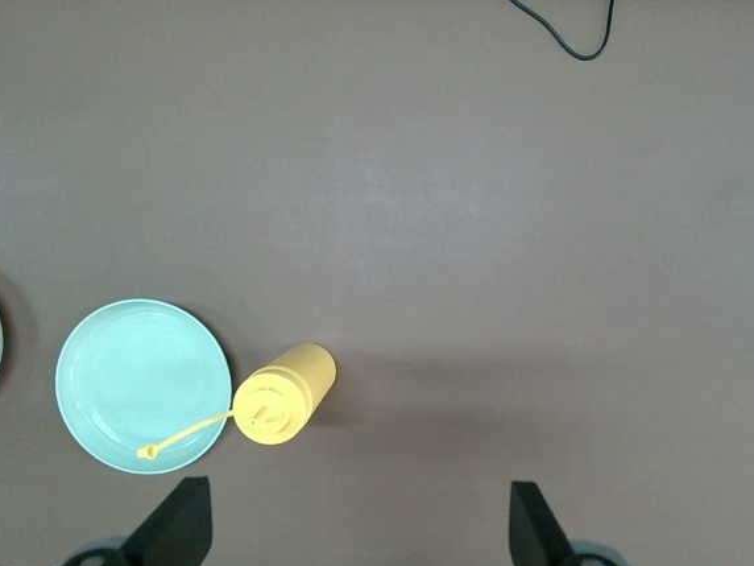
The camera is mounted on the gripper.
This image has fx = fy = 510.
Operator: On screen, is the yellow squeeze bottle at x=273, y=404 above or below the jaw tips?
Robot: Above
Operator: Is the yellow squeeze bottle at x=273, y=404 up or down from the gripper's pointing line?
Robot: Down
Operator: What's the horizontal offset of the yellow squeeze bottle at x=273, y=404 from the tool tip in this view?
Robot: Left 8.8 centimetres
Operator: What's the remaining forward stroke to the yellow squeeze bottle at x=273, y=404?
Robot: About 24.5 centimetres
